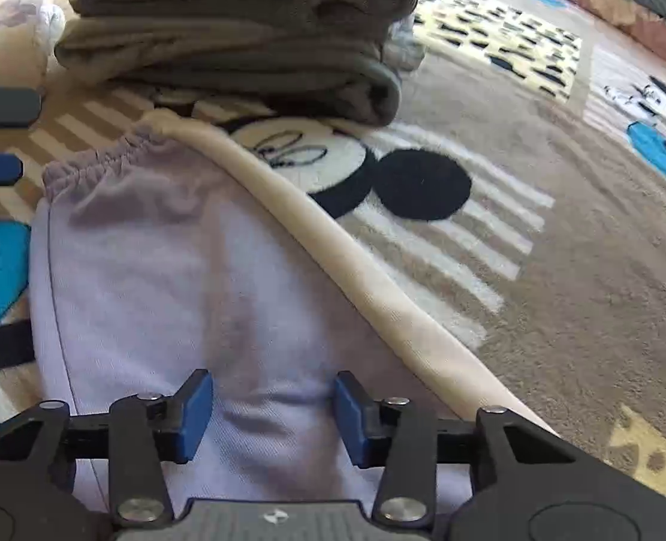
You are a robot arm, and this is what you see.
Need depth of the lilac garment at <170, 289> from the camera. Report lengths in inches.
around 6.8 inches
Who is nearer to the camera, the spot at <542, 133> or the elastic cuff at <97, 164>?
the elastic cuff at <97, 164>
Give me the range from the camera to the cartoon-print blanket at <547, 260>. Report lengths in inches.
around 8.6 inches
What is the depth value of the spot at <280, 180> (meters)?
around 0.194 meters
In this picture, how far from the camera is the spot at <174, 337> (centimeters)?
around 16.0 centimeters
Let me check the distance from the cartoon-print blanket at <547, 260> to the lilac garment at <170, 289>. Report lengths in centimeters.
around 18.6 centimeters
